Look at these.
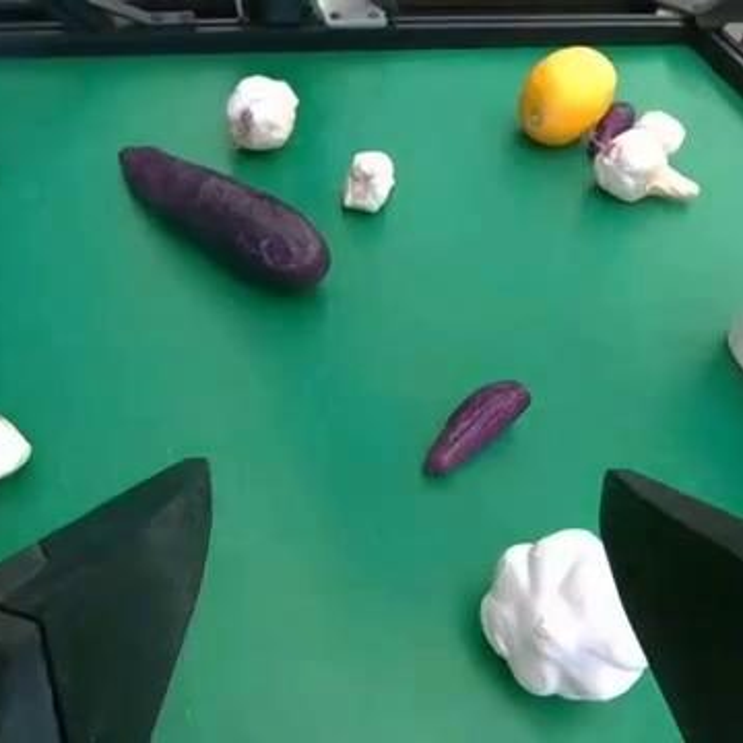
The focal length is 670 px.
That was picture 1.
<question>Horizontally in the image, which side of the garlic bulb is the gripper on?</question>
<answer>left</answer>
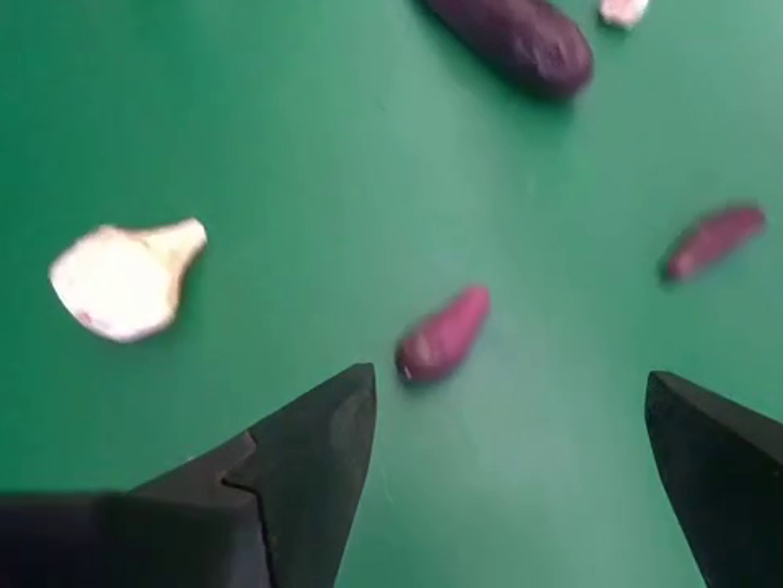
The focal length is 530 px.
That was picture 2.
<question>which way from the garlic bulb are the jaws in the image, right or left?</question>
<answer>right</answer>
